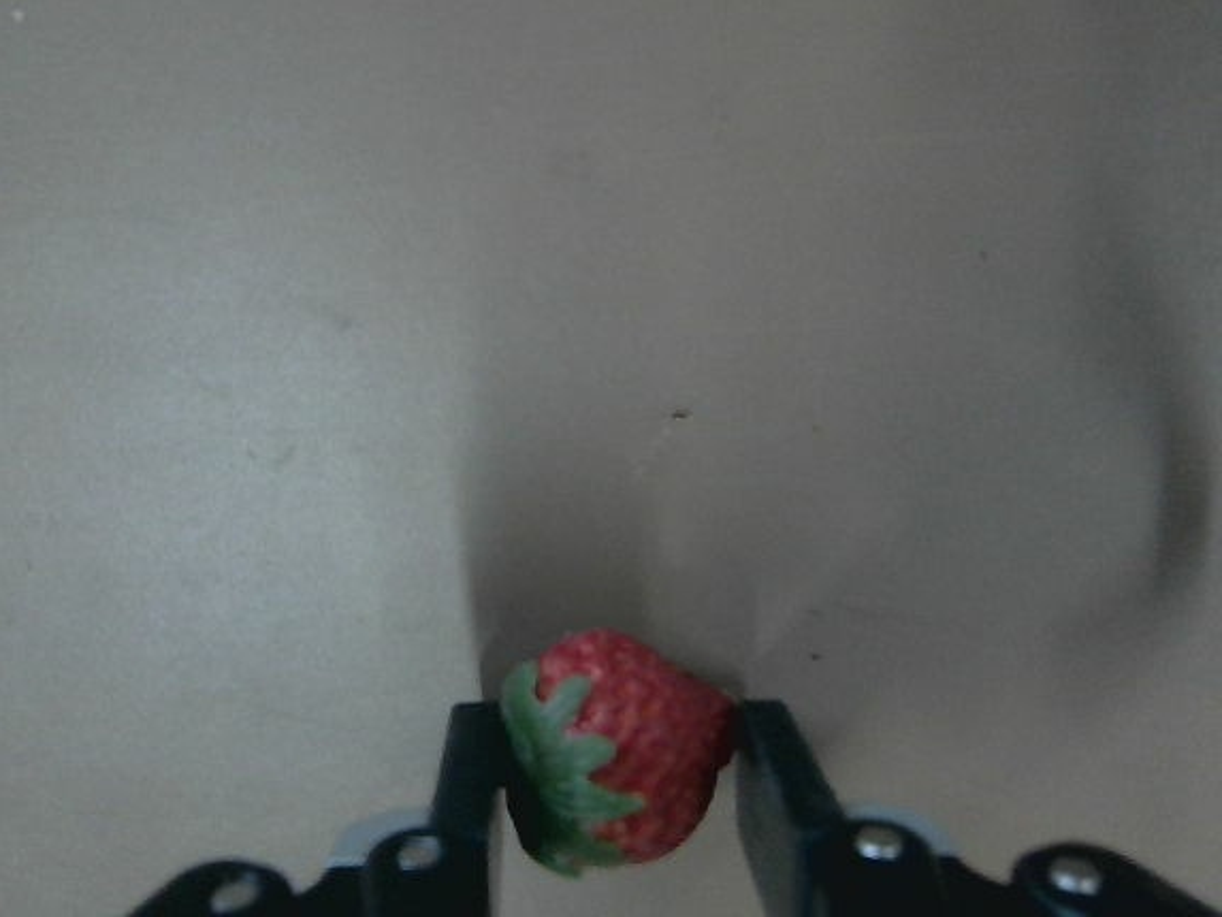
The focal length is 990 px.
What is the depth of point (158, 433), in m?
0.151
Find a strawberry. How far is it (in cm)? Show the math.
Position in the image: (632, 732)
Endpoints: (599, 630), (648, 860)
Span in pixels = √((648 − 599)² + (860 − 630)²) = 235 px
True span ≈ 3.2 cm
Depth = focal length × true span ÷ span in pixels = 990 × 3.2 ÷ 235 = 13.5 cm
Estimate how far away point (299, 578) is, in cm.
15.6
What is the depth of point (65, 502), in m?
0.155
